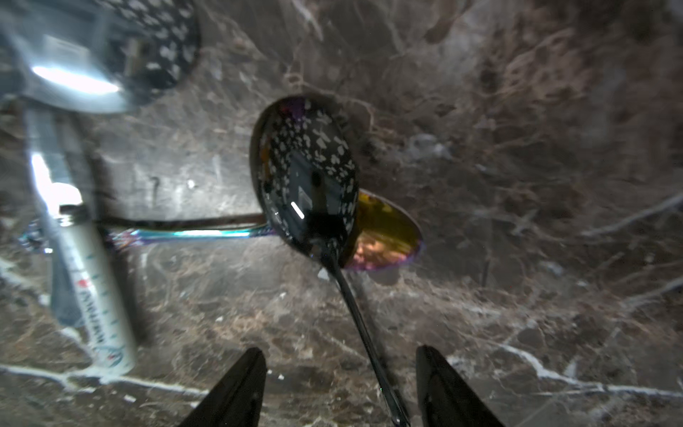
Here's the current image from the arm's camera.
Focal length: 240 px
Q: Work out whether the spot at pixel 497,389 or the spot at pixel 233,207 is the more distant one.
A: the spot at pixel 497,389
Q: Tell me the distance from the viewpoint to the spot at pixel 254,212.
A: 10.1 cm
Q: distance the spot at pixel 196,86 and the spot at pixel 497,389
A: 22.5 cm
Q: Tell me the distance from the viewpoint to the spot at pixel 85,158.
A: 9.0 cm
